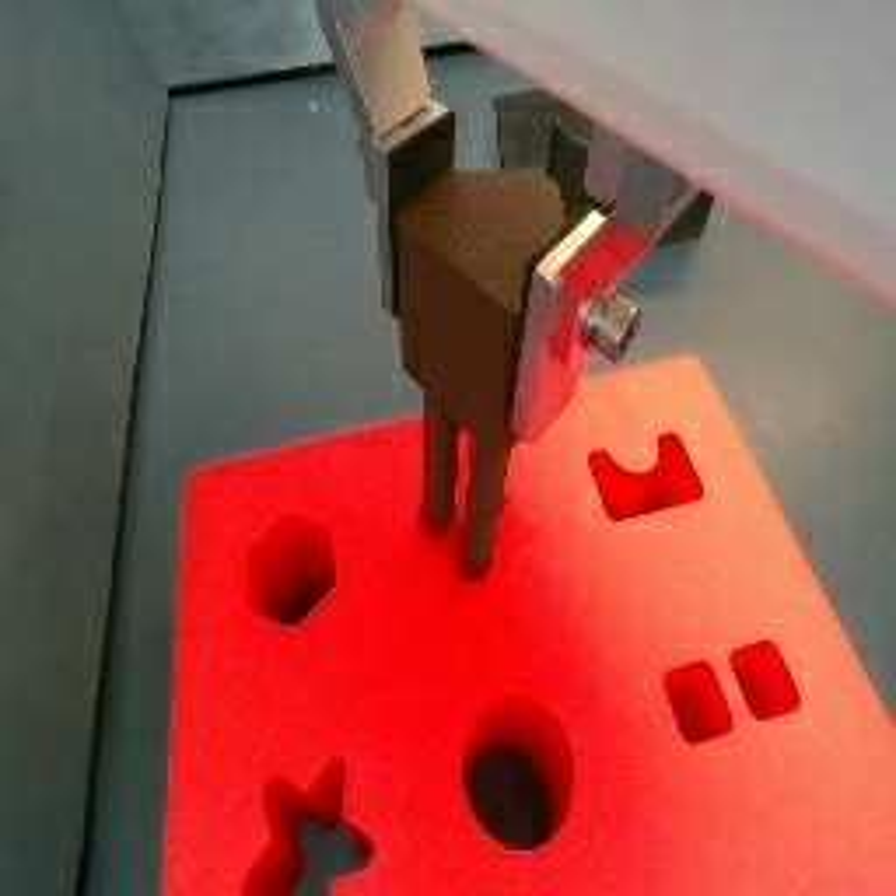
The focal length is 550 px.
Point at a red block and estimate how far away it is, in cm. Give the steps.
Position in the image: (687, 705)
Endpoints: (180, 628), (838, 628)
Span in the image = 838 - 180 = 658 px
Real span: about 23.3 cm
Distance from the camera = focal length * real span / span in the image = 550 * 23.3 / 658 = 19.5 cm
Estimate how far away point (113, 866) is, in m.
0.203
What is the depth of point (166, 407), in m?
0.306
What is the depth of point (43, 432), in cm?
25.0
